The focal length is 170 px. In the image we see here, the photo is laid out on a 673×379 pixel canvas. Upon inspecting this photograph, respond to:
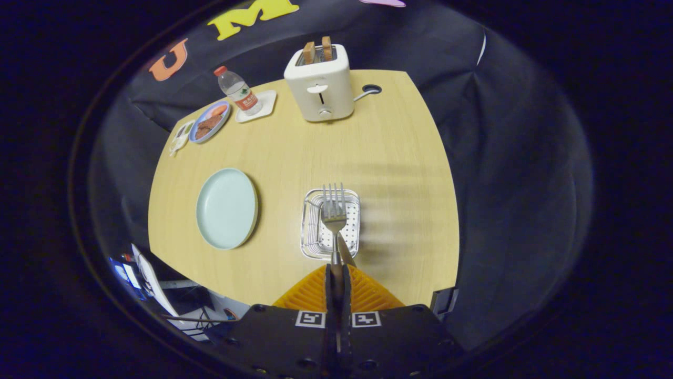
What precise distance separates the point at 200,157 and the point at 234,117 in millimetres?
195

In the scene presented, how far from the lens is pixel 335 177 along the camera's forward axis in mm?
343

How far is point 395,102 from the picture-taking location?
394 mm

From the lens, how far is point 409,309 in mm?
61

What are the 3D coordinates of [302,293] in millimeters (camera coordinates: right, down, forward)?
(-24, 73, 86)

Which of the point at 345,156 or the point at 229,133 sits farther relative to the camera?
the point at 229,133

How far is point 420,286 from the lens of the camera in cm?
26.1

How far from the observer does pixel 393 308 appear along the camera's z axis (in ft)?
0.207

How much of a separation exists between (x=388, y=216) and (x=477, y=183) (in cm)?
50.1

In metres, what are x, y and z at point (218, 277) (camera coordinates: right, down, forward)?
(-0.316, 0.250, 0.292)

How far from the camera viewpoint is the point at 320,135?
0.376 m

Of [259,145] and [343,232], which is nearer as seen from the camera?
[343,232]

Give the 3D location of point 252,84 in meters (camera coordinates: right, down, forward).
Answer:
(-0.404, -0.563, 0.524)

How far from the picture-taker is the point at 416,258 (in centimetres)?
28.1

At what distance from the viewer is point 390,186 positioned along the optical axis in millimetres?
328

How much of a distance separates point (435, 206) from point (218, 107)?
2.600ft

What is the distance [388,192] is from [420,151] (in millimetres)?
140

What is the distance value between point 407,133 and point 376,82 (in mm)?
261

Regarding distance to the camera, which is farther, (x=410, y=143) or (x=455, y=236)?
(x=410, y=143)

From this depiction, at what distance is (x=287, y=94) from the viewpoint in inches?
17.20

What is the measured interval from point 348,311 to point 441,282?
1.037 ft
